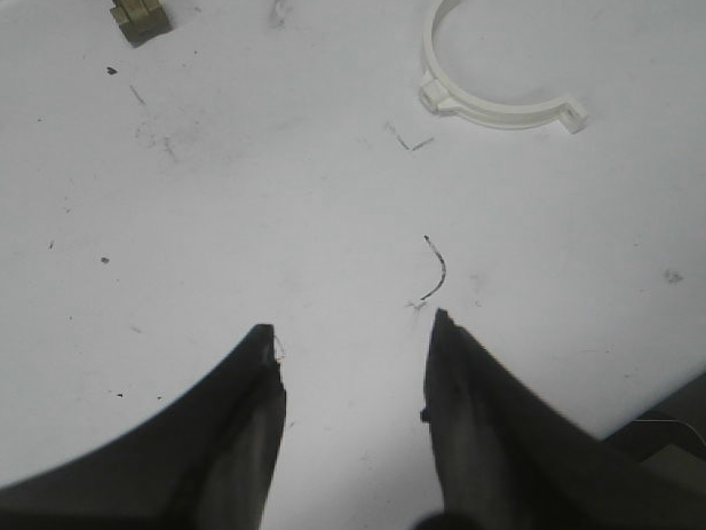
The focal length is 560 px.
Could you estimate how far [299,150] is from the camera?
378mm

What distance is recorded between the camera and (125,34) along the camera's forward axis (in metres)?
0.399

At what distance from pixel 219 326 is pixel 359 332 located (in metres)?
0.086

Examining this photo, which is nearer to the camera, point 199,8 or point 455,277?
point 455,277

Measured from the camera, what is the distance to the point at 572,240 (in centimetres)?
35.0

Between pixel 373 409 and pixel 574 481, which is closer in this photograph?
pixel 574 481

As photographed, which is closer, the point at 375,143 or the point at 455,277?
the point at 455,277

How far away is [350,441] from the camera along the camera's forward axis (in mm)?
322

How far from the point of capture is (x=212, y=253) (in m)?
0.359

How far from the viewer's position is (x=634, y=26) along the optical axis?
15.50 inches

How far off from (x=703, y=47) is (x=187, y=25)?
1.215 ft

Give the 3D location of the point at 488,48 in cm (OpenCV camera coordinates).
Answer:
(9.6, -15.4, 39.4)

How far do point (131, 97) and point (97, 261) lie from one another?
4.77 inches

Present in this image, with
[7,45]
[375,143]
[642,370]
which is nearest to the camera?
[642,370]

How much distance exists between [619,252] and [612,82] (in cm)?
12.3

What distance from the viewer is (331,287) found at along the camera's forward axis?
34.9 centimetres

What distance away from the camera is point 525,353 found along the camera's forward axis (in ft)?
1.086

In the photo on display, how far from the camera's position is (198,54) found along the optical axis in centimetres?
40.4

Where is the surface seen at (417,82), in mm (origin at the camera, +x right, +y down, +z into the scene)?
(45, -128, 389)

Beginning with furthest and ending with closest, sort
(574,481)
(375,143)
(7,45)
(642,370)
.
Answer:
(7,45) → (375,143) → (642,370) → (574,481)

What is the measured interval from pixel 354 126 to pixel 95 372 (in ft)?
0.735

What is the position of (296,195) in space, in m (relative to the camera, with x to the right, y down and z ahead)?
(-0.037, -0.046, 0.368)

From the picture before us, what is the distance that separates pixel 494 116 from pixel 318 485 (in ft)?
0.815
